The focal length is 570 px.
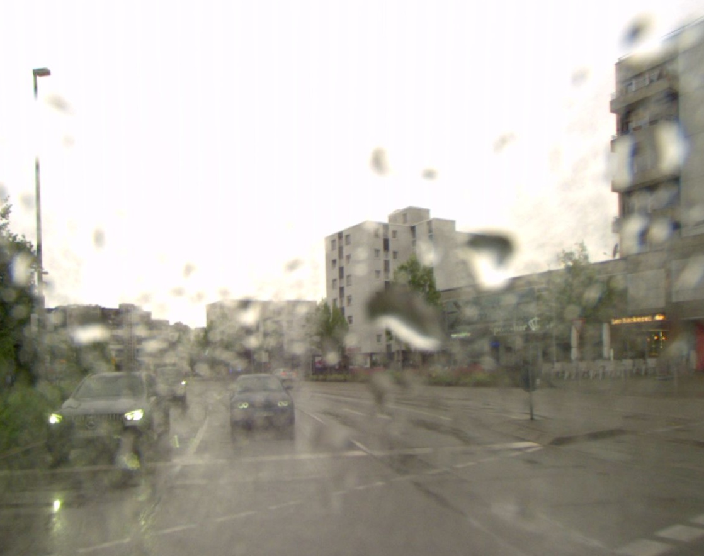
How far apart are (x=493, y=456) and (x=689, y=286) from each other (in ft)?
97.9

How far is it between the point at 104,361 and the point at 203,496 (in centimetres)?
2329

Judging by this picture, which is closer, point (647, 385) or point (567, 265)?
point (647, 385)

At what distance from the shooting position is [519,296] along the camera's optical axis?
48.6 metres

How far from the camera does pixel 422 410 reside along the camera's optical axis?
18.9m

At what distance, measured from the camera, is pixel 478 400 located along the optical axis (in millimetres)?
22239

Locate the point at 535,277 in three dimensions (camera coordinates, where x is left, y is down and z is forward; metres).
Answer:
(-13.94, 0.36, 47.52)

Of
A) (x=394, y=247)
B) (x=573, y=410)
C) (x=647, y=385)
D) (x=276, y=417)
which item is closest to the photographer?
(x=276, y=417)

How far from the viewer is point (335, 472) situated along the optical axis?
28.9 feet

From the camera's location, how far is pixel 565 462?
9.40m

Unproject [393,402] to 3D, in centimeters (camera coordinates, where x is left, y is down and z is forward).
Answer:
(-160, 509, 2302)

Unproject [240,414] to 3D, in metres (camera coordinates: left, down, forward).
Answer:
(2.93, 3.54, 14.24)

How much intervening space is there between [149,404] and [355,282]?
67714 millimetres

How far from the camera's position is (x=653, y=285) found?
39.3 m

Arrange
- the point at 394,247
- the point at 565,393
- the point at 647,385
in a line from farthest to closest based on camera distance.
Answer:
the point at 394,247
the point at 647,385
the point at 565,393

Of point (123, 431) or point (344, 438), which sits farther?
point (344, 438)

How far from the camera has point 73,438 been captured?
9.38 m

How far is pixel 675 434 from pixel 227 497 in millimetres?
9805

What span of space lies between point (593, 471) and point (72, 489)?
7771 millimetres

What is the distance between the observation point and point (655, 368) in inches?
1406

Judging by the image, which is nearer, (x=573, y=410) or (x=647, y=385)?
(x=573, y=410)

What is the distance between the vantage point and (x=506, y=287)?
4965cm

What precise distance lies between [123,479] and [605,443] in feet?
28.9
